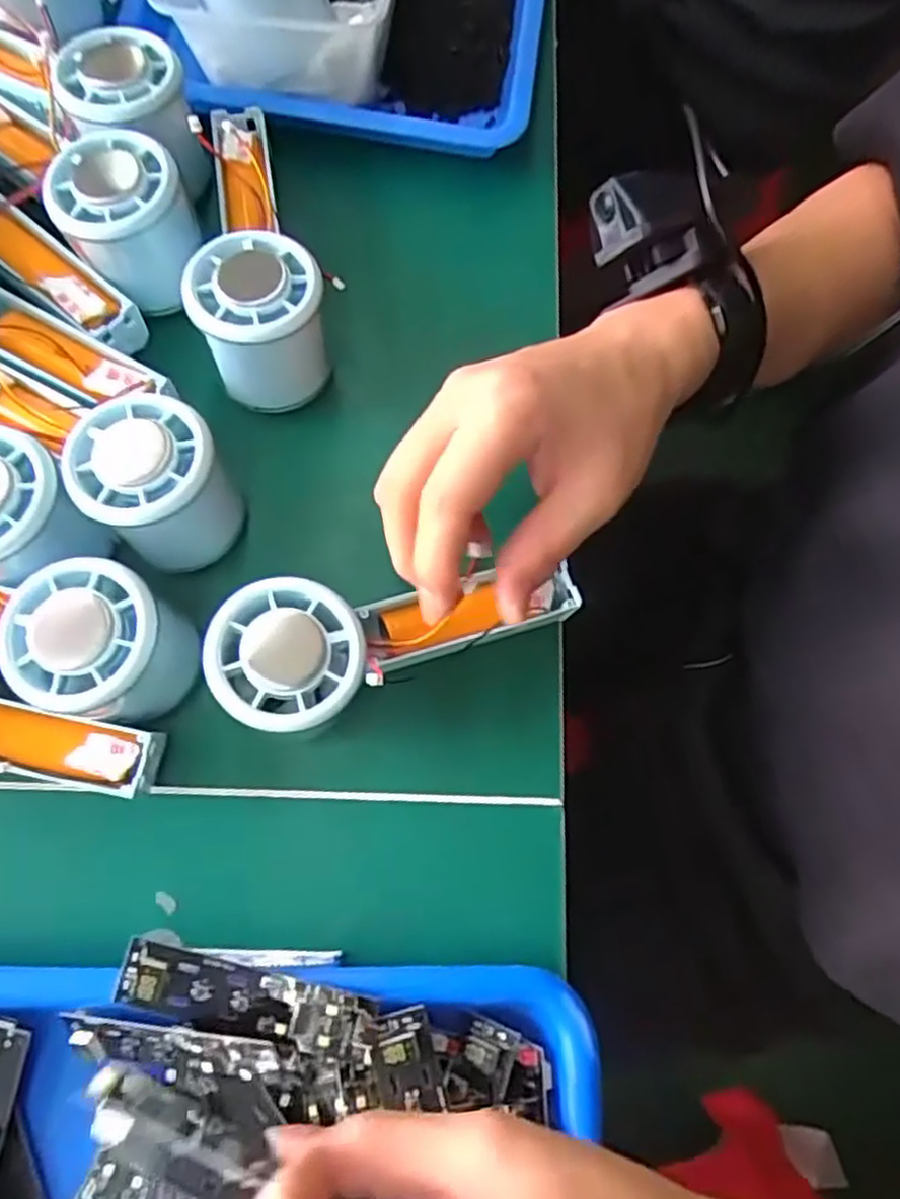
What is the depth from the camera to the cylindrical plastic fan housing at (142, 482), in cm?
31.6
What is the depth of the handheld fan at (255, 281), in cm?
35.5
